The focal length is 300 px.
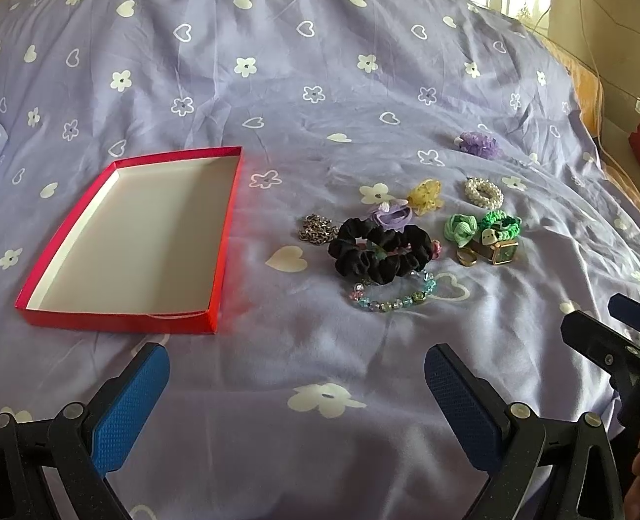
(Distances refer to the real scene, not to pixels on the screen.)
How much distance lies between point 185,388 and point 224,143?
14.91 inches

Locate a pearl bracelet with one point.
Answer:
(484, 191)

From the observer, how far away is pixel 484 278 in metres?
0.255

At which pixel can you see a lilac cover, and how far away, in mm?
(311, 58), 508 mm

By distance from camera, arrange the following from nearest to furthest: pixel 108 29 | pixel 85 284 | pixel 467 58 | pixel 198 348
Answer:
pixel 198 348
pixel 85 284
pixel 108 29
pixel 467 58

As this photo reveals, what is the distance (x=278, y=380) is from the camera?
0.184 m

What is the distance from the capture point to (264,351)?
0.657 feet

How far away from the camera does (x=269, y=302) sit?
9.16 inches

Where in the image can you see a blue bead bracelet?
(393, 297)

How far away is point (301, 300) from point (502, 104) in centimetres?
67.6

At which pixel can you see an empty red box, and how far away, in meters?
[223, 241], 0.257 meters

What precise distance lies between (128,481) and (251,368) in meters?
0.113

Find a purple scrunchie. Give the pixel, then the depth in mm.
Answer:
(480, 144), 444 mm

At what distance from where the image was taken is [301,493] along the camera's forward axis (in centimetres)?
10.9

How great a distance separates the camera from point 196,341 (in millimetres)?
208

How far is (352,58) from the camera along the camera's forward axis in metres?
0.521

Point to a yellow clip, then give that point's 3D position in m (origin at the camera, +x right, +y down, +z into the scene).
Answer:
[425, 195], at (0.116, -0.069, 0.315)

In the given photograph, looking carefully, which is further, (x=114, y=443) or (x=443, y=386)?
(x=443, y=386)

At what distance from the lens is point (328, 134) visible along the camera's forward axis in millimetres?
452

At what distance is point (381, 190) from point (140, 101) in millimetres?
450

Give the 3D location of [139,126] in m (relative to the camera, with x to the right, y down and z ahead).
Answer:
(-0.310, -0.235, 0.426)

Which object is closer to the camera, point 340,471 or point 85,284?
point 340,471

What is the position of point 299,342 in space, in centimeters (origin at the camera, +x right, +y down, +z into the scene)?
(-1.4, 5.7, 20.4)
